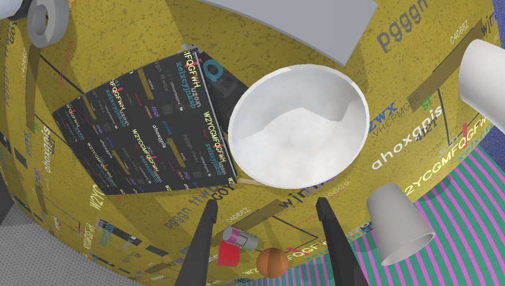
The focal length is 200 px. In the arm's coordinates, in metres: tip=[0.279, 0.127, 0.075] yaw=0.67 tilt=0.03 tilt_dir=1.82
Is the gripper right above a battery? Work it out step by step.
Battery: at (240, 238)
Going straight down, the gripper lands at: (263, 148)
Offset right in the picture ≈ -0.028 m
Offset up in the picture ≈ -0.153 m
Picture right, in the arm's axes = (cos(yaw), sin(yaw)) = (cos(0.67), sin(0.67)) = (0.784, 0.621)
Picture up, in the arm's axes = (-sin(yaw), cos(yaw)) = (-0.621, 0.784)
Move = offset right × picture right + offset up × picture up = -0.028 × (0.784, 0.621) + (-0.153) × (-0.621, 0.784) = (0.073, -0.137) m
Goal = tip + move = (0.279, 0.127) + (0.073, -0.137) = (0.352, -0.010) m
Distance to move = √(0.073² + (-0.137)²) = 0.155 m
Lined up (within 0.02 m)? 0.155 ≥ 0.02, so no
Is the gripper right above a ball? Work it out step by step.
Ball: at (272, 263)
Going straight down, the gripper lands at: (263, 148)
Offset right in the picture ≈ 0.021 m
Offset up in the picture ≈ -0.212 m
Picture right, in the arm's axes = (cos(yaw), sin(yaw)) = (cos(0.67), sin(0.67)) = (0.784, 0.621)
Picture up, in the arm's axes = (-sin(yaw), cos(yaw)) = (-0.621, 0.784)
Move = offset right × picture right + offset up × picture up = 0.021 × (0.784, 0.621) + (-0.212) × (-0.621, 0.784) = (0.148, -0.153) m
Goal = tip + move = (0.279, 0.127) + (0.148, -0.153) = (0.427, -0.026) m
Distance to move = √(0.148² + (-0.153)²) = 0.213 m
Lined up (within 0.02 m)? 0.213 ≥ 0.02, so no
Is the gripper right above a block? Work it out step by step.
Block: at (227, 254)
Going straight down, the gripper lands at: (263, 148)
Offset right in the picture ≈ -0.052 m
Offset up in the picture ≈ -0.205 m
Picture right, in the arm's axes = (cos(yaw), sin(yaw)) = (cos(0.67), sin(0.67)) = (0.784, 0.621)
Picture up, in the arm's axes = (-sin(yaw), cos(yaw)) = (-0.621, 0.784)
Move = offset right × picture right + offset up × picture up = -0.052 × (0.784, 0.621) + (-0.205) × (-0.621, 0.784) = (0.087, -0.193) m
Goal = tip + move = (0.279, 0.127) + (0.087, -0.193) = (0.366, -0.066) m
Distance to move = √(0.087² + (-0.193)²) = 0.212 m
Lined up (within 0.02 m)? 0.212 ≥ 0.02, so no
